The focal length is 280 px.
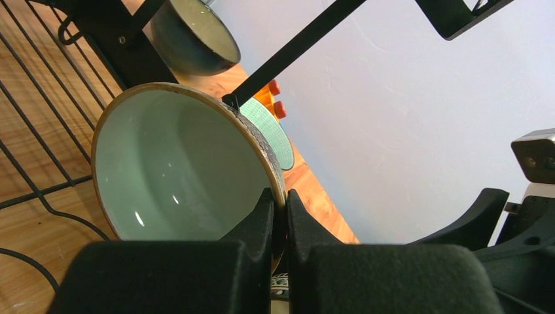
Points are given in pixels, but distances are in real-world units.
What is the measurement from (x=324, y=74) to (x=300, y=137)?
5.66 inches

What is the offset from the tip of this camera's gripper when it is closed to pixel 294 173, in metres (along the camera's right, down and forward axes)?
(0.023, 0.006, 0.357)

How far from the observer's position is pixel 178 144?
16.9 cm

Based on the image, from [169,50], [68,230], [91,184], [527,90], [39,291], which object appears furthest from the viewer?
[527,90]

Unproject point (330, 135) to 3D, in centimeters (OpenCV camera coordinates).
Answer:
(10.3, -5.2, 61.3)

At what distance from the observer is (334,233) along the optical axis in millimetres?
504

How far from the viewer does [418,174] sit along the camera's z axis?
57.6 centimetres

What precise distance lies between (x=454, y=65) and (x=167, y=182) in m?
0.553

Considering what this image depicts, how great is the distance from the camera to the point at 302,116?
62.2cm

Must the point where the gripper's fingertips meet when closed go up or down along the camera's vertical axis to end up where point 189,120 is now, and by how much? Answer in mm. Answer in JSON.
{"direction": "up", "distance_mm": 40}

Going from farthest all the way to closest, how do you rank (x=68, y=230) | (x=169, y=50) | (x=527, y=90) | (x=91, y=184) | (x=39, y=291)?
(x=527, y=90) → (x=169, y=50) → (x=91, y=184) → (x=68, y=230) → (x=39, y=291)

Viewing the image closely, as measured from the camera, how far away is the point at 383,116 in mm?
574

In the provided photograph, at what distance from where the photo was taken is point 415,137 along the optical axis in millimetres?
565

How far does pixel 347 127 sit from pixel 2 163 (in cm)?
53.5

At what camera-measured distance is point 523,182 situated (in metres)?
0.522

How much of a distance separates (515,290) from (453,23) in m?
0.171

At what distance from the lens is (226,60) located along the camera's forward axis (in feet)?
1.137

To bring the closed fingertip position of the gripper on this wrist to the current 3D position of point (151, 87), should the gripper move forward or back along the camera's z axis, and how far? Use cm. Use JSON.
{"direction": "back", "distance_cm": 2.0}

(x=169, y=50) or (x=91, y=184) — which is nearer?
(x=91, y=184)

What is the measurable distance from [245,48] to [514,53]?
51.6 cm

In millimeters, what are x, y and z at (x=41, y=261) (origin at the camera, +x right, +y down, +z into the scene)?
(-129, 55, 150)

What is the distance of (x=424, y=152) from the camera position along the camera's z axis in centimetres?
56.5

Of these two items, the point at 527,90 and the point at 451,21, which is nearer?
the point at 451,21

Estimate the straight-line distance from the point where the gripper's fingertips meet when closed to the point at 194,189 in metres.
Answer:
0.063

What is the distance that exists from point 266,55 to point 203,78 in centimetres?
24.5

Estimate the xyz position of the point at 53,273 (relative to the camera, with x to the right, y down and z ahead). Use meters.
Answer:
(-0.124, 0.062, 0.152)

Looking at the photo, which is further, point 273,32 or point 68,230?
point 273,32
